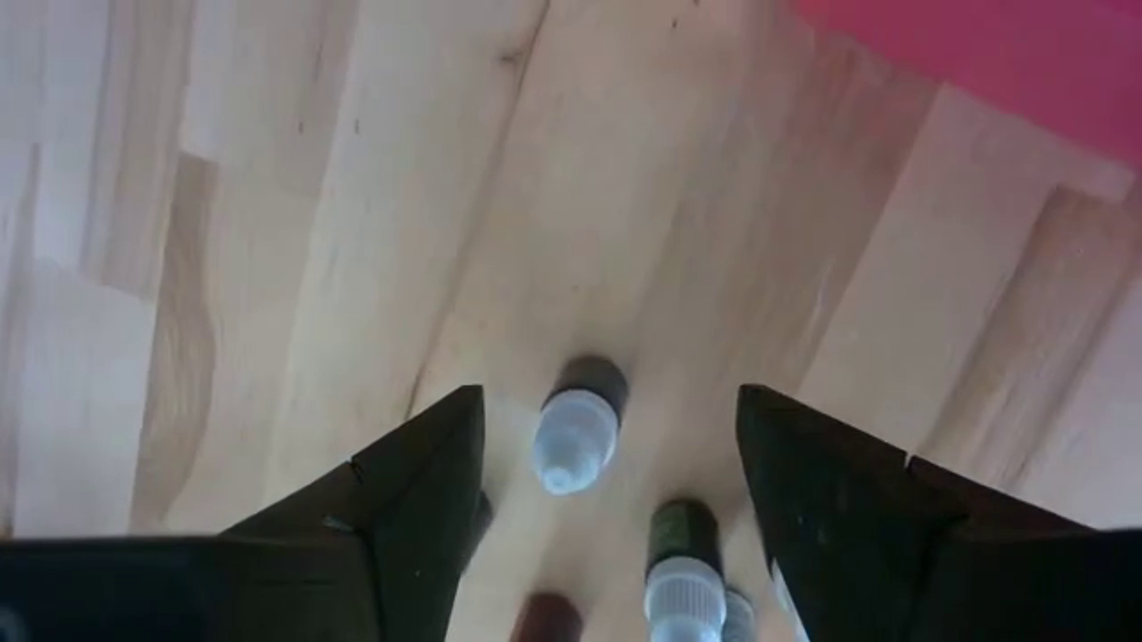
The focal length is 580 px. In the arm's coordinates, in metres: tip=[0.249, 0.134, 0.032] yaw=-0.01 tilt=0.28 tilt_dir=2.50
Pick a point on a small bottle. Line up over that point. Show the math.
Small bottle: at (580, 418)
Where the gripper would land: (646, 361)
Offset right in the image ≈ -0.010 m
Offset up in the image ≈ -0.004 m
Image right, in the arm's axes = (cos(yaw), sin(yaw)) = (cos(-0.01), sin(-0.01)) = (1.000, -0.010)
Image up, in the arm's axes = (-sin(yaw), cos(yaw)) = (0.010, 1.000)
Move = offset right × image right + offset up × image up = -0.010 × (1.000, -0.010) + (-0.004) × (0.010, 1.000) = (-0.010, -0.004) m
Target = tip + move = (0.249, 0.134) + (-0.010, -0.004) = (0.239, 0.130) m
Distance to move = √((-0.010)² + (-0.004)²) = 0.011 m
Lined up before moving (within 0.02 m)? 0.011 < 0.02, so yes
